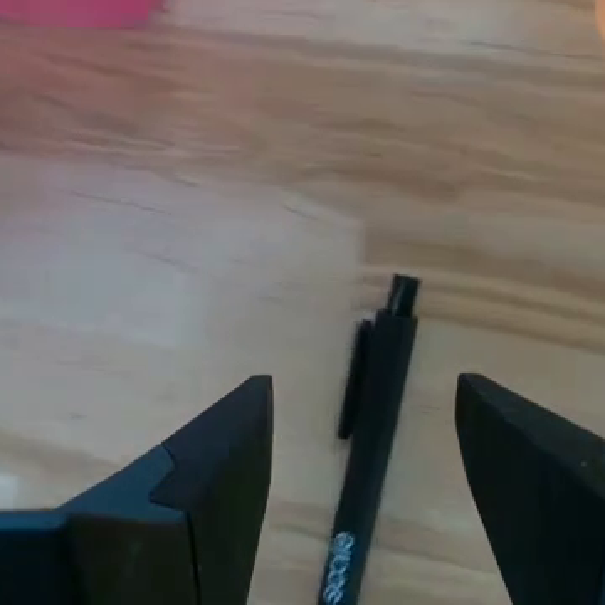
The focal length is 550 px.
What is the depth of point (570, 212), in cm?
12.4
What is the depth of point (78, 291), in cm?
14.3
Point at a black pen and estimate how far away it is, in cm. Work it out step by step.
Pixel: (373, 380)
Endpoints: (340, 435), (390, 445)
Span in the image = sqrt((390 - 340)^2 + (445 - 435)^2) = 51 px
Real span ≈ 1.2 cm
Depth = focal length * real span / span in the image = 550 * 1.2 / 51 = 12.9 cm
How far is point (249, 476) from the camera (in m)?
0.08
